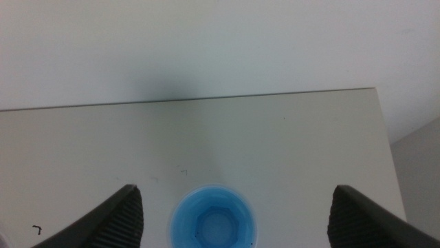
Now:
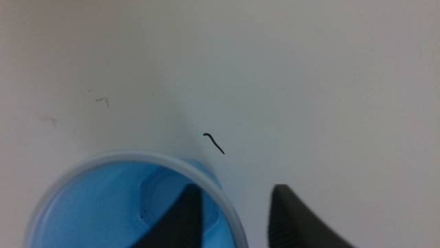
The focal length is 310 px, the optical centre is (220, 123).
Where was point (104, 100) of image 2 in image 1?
[185, 171]
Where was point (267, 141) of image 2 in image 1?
[269, 202]
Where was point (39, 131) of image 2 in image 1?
[147, 184]
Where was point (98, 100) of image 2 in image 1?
[182, 171]
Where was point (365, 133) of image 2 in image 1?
[321, 203]
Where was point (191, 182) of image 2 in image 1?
[226, 221]
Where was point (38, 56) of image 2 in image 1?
[154, 145]
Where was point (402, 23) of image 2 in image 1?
[339, 150]
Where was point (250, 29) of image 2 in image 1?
[264, 144]
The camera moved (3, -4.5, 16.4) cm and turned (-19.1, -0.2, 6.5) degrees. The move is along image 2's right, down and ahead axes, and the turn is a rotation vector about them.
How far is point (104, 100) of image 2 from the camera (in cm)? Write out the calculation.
In image 1: (185, 171)
Lens distortion: small
With the camera's turn undone = (185, 171) rotated by (19.1, 0.2, -6.5) degrees = (186, 71)
Shift in x = 186 - 104 = 82 px
Pixels from centre = 186 - 220 = -34 px
Depth = (focal length * move right - pixels from centre * move ahead) / shift = (310 * 3 - (-34) * 16.4) / 82 = (930 - (-557.6)) / 82 = 1487.6 / 82 = 18.1 cm
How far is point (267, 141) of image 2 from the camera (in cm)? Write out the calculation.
In image 1: (269, 202)
Lens distortion: small
With the camera's turn undone = (269, 202) rotated by (19.1, 0.2, -6.5) degrees = (271, 91)
Shift in y = 91 - 141 = -50 px
Pixels from centre = 91 - 123 = -32 px
Depth = (focal length * move down - pixels from centre * move ahead) / shift = (310 * (-4.5) - (-32) * 16.4) / (-50) = (-1395 - (-524.8)) / (-50) = -870.2 / (-50) = 17.4 cm
